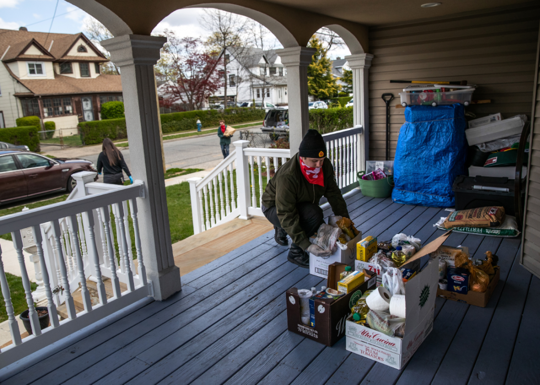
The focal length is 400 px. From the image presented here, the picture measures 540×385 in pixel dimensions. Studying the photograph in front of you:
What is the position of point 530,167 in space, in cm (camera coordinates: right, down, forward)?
(196, -19, 301)

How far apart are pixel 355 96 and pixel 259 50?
89.2ft

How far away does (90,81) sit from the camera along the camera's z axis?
2620cm

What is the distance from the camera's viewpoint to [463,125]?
4.82 metres

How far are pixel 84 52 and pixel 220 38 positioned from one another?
31.9 feet

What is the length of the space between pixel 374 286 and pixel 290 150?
2335mm

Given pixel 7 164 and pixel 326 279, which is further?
pixel 7 164

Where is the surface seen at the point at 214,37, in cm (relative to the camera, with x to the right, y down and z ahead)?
(-323, -902, 2325)

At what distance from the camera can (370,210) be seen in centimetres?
490

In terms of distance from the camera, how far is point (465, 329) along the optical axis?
93.7 inches

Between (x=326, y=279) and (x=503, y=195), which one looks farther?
(x=503, y=195)

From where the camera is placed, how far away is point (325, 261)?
312 cm

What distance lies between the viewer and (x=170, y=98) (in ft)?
79.6

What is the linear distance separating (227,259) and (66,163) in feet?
25.8

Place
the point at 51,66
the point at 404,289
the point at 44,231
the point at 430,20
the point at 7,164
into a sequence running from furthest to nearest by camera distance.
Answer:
the point at 51,66
the point at 7,164
the point at 430,20
the point at 44,231
the point at 404,289

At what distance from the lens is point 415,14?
16.5ft

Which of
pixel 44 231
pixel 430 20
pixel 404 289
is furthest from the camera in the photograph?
pixel 430 20

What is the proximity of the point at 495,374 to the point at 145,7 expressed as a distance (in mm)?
2930

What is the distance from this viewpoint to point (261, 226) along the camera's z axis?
468cm

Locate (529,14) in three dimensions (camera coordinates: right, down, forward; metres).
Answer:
(3.07, -2.11, 4.72)

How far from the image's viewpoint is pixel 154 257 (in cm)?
289

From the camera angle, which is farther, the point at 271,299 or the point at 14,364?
the point at 271,299

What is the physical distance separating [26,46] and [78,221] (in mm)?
24810
